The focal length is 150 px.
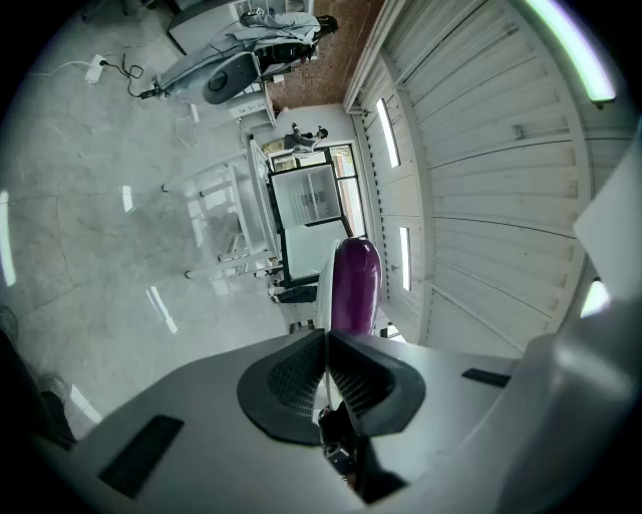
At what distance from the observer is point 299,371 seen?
0.077 metres

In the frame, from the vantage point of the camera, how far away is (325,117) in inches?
124.87

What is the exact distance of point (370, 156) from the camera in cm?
356.0

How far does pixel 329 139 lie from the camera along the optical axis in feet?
11.118

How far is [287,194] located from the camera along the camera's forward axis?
122.4cm

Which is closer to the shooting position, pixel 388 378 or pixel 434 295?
pixel 388 378

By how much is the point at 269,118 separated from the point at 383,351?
4293 mm

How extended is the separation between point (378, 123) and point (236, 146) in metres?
3.058

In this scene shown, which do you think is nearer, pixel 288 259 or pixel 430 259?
pixel 288 259

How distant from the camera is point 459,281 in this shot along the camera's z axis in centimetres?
180.6

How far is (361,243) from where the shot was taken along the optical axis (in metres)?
0.130

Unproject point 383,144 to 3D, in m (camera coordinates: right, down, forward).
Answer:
(1.340, -2.478, 2.807)

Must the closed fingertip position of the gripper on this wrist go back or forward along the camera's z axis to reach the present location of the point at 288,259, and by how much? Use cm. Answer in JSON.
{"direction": "forward", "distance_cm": 79.0}

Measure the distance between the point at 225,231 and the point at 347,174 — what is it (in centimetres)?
361.6

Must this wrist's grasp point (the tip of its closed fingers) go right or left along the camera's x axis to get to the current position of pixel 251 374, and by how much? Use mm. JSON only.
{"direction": "left", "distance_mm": 42}

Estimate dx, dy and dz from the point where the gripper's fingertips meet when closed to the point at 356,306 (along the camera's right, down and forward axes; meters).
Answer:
(0.021, -0.008, 0.018)

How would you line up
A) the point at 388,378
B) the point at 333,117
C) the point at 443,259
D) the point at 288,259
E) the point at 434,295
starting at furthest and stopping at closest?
the point at 333,117 → the point at 434,295 → the point at 443,259 → the point at 288,259 → the point at 388,378

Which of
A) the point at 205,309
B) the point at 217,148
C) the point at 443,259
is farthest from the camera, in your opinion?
the point at 443,259

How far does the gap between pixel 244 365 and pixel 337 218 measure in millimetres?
1051

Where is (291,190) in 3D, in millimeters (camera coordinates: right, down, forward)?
(-271, -554, 1219)

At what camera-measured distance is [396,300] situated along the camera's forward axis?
412.4cm

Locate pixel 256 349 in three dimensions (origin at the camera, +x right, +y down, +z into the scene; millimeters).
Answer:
(-40, 56, 77)

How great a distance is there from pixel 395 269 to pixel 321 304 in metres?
3.541

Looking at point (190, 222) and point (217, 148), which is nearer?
point (190, 222)

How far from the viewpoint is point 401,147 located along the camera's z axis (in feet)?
7.554

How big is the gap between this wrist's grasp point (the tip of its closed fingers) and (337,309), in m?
0.019

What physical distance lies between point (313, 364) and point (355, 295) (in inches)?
2.55
